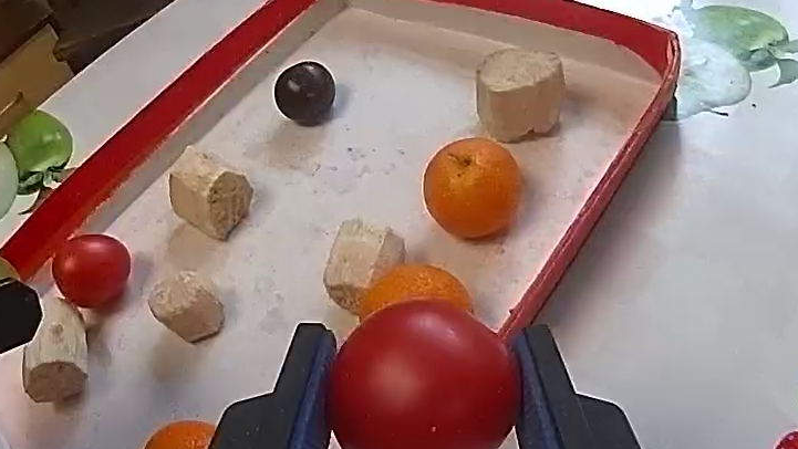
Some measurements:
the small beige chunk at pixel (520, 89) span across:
34 mm
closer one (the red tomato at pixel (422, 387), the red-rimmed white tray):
the red tomato
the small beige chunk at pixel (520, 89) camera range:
254 mm
